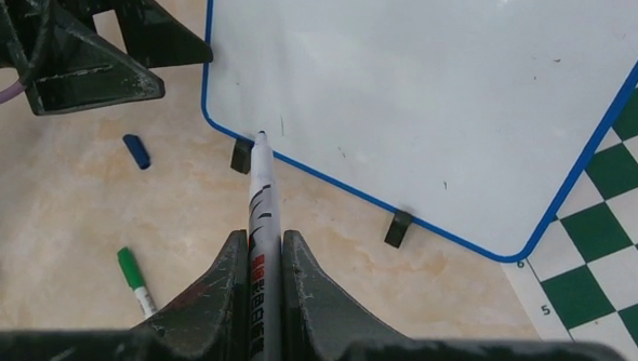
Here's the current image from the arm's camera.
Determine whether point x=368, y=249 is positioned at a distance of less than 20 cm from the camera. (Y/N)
N

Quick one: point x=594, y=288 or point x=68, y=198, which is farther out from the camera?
Point x=68, y=198.

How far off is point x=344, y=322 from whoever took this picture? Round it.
Looks like 8 cm.

